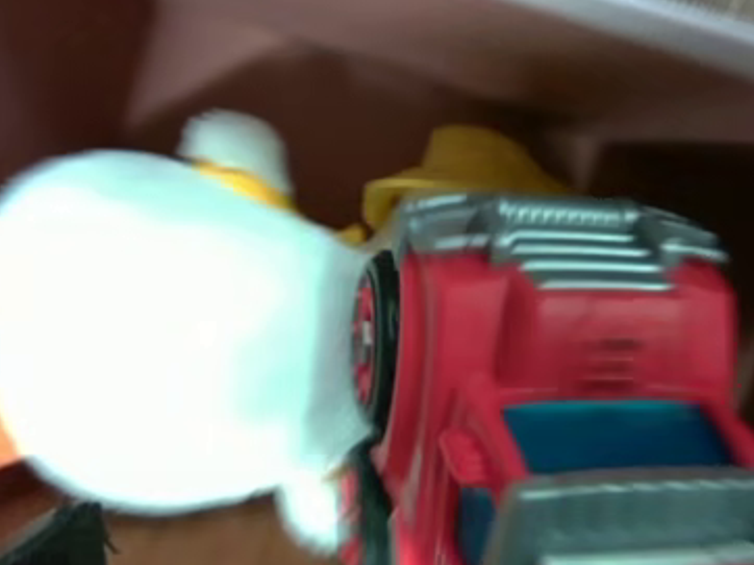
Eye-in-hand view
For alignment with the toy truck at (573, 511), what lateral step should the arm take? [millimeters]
16 millimeters to the right.
